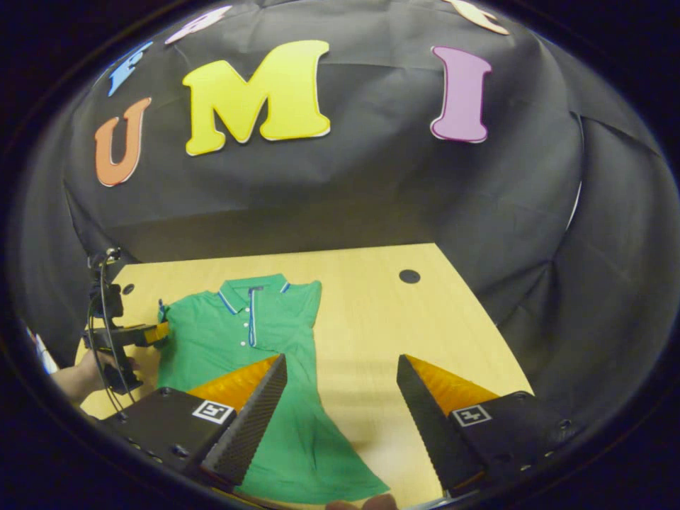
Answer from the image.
Need depth of point [317, 394] from the camera.
a: 29.1cm
b: 13.5cm
c: 62.7cm
a: 29.1cm
Less than 30cm from the camera: is that where point [455, 307] is?
a: No
b: Yes
a: No
Need the camera-distance difference: point [421, 328] minus point [444, 397].
a: 69.8cm
b: 32.4cm
b: 32.4cm
